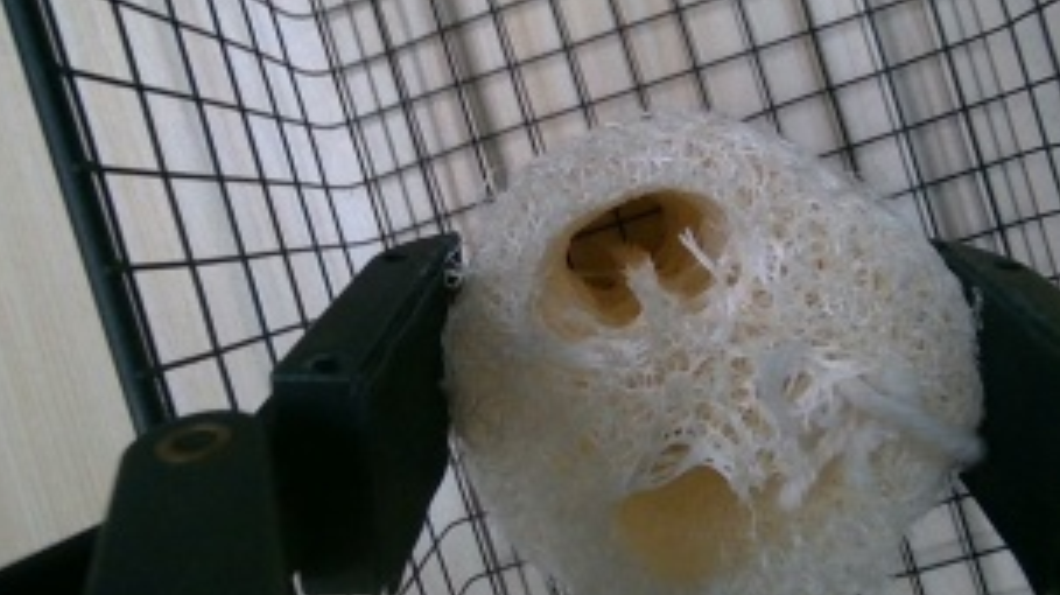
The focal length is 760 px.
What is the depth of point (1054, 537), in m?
0.07
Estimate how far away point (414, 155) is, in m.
0.17
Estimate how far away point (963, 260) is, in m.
0.09
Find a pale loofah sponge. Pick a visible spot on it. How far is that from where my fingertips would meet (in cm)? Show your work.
Where the fingertips would meet: pixel (674, 275), depth ≈ 11.2 cm
Pale loofah sponge: pixel (711, 330), depth ≈ 7.8 cm
Ahead = object depth − fingertip depth = 7.8 − 11.2 = -3.4 cm
Right of the fingertips ≈ 0.1 cm
Down from the fingertips ≈ 0.4 cm
Distance = √(ahead² + right² + down²) = √((-3.4)² + 0.1² + 0.4²) = 3.4 cm
